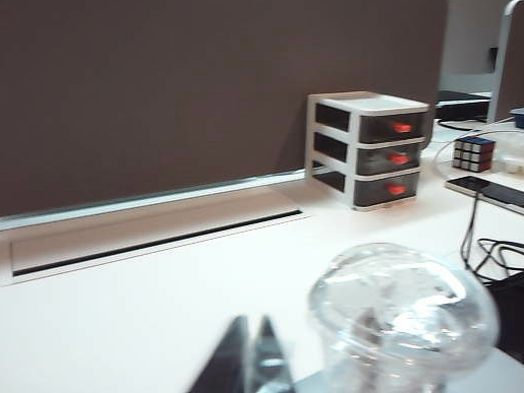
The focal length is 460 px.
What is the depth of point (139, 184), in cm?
66.7
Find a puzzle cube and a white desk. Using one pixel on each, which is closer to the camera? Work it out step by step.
Puzzle cube: at (473, 152), depth ≈ 90.1 cm
White desk: at (166, 291), depth ≈ 47.0 cm
Comparison: 47.0 < 90.1
Closer to the camera: white desk
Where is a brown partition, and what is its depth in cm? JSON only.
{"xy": [197, 78], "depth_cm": 67.0}
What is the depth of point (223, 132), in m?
0.715
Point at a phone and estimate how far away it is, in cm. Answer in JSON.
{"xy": [500, 194], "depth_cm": 76.1}
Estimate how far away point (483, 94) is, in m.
1.803
